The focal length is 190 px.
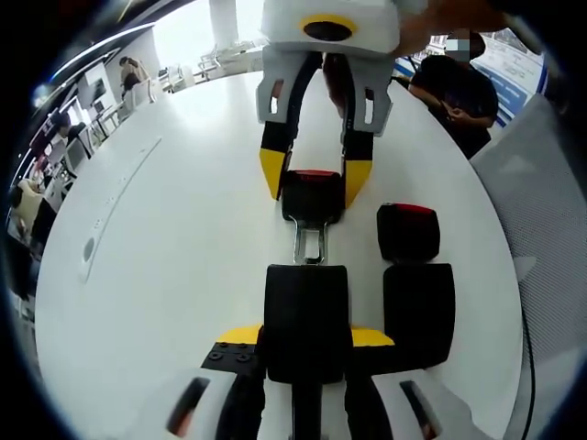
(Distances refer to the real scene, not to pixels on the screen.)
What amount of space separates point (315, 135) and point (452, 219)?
20.2 cm

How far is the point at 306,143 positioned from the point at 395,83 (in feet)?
1.658

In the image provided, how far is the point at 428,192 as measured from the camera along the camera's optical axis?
0.186 m

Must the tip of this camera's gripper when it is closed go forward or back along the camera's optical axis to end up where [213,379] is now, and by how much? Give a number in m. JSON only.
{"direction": "back", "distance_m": 0.066}

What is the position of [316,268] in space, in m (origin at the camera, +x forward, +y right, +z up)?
(0.111, 0.009, -0.021)

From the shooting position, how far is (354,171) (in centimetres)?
14.5

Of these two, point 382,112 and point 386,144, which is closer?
point 382,112

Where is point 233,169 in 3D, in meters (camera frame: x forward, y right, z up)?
(0.204, -0.079, 0.072)

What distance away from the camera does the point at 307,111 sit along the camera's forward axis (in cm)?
27.9

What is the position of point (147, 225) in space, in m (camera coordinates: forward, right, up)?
(0.169, -0.176, 0.007)

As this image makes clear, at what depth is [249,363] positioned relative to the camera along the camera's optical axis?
0.216 feet

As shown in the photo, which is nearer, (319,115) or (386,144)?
(386,144)

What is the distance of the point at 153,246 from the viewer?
15.6 centimetres

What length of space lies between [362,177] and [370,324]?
11.4cm

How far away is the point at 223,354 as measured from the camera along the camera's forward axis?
70 mm

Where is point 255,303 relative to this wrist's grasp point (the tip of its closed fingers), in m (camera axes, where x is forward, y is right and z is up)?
(0.017, -0.038, 0.006)

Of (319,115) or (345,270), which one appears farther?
(319,115)

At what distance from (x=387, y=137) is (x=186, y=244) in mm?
285

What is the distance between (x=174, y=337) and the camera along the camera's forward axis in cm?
11.5

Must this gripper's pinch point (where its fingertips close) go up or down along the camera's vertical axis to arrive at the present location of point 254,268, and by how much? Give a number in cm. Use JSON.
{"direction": "up", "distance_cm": 3.1}

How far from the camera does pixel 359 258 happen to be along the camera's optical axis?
14.9 centimetres

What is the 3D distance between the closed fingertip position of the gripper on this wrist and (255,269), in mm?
58

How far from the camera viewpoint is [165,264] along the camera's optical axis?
5.76 inches

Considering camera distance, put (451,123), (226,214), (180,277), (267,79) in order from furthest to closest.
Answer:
(451,123) > (226,214) > (180,277) > (267,79)

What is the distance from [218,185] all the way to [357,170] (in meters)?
0.142

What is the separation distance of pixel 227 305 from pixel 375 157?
0.732ft

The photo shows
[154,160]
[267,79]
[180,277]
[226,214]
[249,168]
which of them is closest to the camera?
[267,79]
